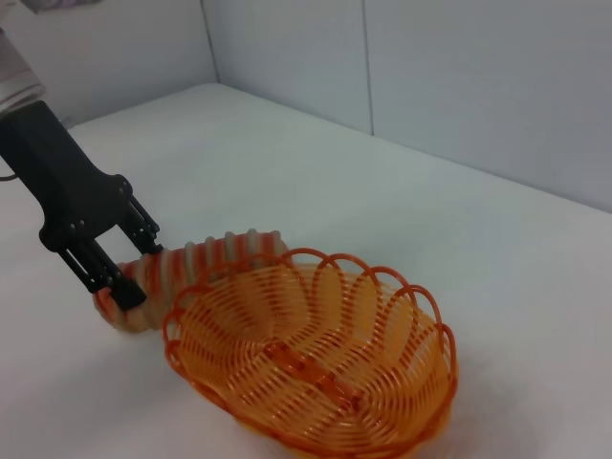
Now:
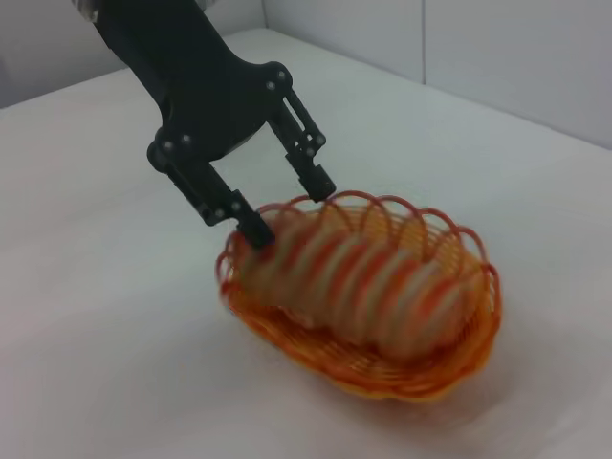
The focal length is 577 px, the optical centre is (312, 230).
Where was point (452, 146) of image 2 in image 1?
[403, 197]
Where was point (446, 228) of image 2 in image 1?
[399, 281]
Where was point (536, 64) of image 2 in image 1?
[479, 115]
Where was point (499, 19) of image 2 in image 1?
[441, 73]
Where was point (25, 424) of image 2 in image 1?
out of view
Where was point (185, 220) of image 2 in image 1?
hidden
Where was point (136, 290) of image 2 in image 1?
[77, 362]
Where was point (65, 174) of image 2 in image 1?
[5, 239]
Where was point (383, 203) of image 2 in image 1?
[337, 257]
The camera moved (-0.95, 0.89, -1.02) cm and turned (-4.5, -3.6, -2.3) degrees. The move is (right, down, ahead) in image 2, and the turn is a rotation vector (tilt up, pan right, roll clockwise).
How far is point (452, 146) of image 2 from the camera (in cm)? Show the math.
Same point in image 1: (403, 197)
Lens distortion: small
Without the rotation = (403, 197) rotated by (4.5, 3.6, 2.3) degrees = (444, 155)
Parallax in y = 155 - 146 = 9 px, too small to triangulate
Estimated depth ~ 54.7 cm
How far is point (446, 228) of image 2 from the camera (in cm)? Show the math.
Same point in image 1: (399, 281)
Lens distortion: small
Without the rotation = (399, 281) rotated by (4.5, 3.6, 2.3) degrees = (435, 240)
Parallax in y = 240 - 228 = 12 px
Pixels from centre = 240 - 230 = 10 px
Depth = (focal length * move down - pixels from centre * move ahead) / parallax = (577 * 0.89 - 10 * (-1.02)) / 12 = (513.53 - (-10.2)) / 12 = 523.73 / 12 = 43.6 cm
